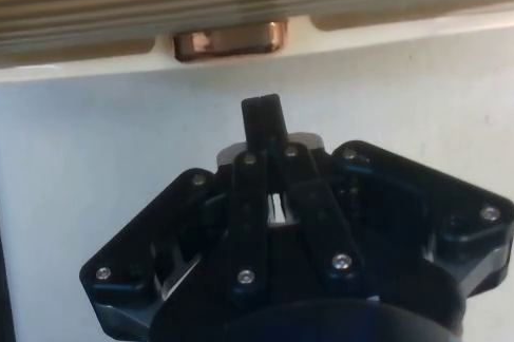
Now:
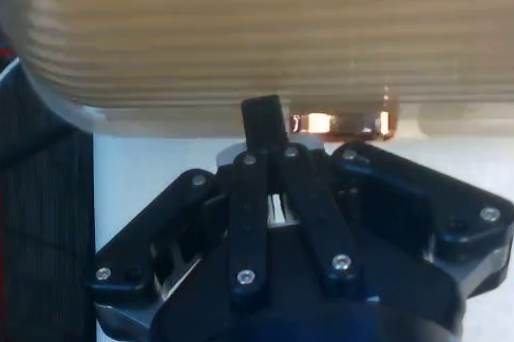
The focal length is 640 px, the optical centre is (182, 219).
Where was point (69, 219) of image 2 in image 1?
hidden
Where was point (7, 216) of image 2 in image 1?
out of view
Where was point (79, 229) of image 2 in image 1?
hidden
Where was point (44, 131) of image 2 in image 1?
out of view
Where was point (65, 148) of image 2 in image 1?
hidden
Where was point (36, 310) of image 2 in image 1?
out of view
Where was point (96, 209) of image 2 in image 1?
out of view
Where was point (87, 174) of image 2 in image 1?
hidden
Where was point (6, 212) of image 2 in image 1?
out of view
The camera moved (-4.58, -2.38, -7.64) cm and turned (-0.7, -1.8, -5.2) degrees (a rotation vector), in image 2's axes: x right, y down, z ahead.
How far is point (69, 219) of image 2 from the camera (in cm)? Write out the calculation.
Match in image 1: hidden, so can't triangulate
Depth ≈ 152.8 cm
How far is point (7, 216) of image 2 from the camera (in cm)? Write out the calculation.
Match in image 1: out of view, so can't triangulate
Depth ≈ 157.5 cm
